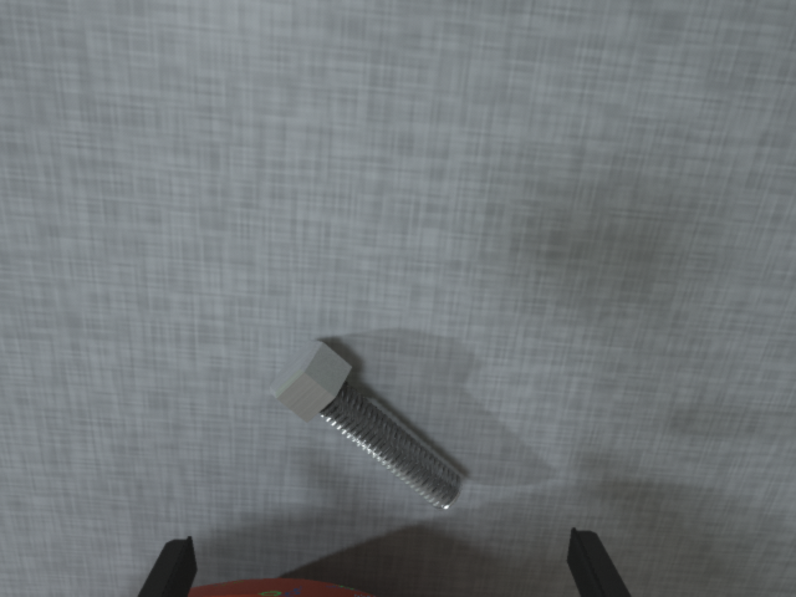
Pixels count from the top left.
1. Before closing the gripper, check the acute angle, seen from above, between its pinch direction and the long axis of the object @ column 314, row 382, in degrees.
45
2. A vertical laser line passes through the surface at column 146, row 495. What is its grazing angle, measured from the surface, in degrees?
90
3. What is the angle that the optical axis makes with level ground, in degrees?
68
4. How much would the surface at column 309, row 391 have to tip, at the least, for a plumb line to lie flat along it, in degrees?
90
